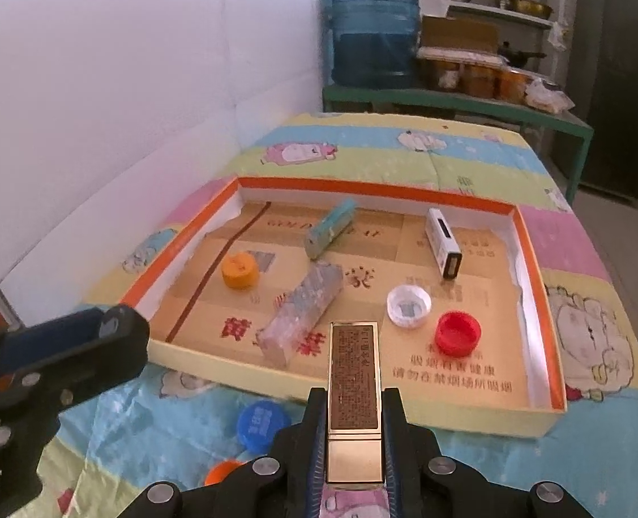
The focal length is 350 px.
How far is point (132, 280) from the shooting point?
0.305 metres

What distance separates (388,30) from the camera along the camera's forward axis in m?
0.849

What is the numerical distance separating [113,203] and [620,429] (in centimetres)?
48.6

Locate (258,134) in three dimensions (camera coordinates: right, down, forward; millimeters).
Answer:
(-117, -237, 629)

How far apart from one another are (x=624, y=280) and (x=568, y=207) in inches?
42.03

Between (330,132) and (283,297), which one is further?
(330,132)

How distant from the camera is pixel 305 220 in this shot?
1.153 ft

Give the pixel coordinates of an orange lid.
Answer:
(221, 472)

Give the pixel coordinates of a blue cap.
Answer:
(262, 423)

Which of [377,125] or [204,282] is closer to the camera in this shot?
[204,282]

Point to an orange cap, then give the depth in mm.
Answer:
[240,270], 270 mm

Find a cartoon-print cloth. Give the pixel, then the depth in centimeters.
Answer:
(476, 158), 48.8 centimeters

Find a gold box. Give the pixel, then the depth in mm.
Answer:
[354,402], 106 mm

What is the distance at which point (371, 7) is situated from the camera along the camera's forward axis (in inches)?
31.64

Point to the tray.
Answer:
[544,316]

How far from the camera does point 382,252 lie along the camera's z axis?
0.967ft

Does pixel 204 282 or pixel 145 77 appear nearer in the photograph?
pixel 204 282

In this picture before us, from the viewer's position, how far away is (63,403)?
0.080 m

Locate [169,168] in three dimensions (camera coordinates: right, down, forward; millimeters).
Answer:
(-192, -119, 411)

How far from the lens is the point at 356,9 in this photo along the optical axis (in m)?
0.819

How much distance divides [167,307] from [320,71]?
87.2 cm

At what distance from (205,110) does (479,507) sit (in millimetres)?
529

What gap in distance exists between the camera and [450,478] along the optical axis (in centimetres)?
6.5
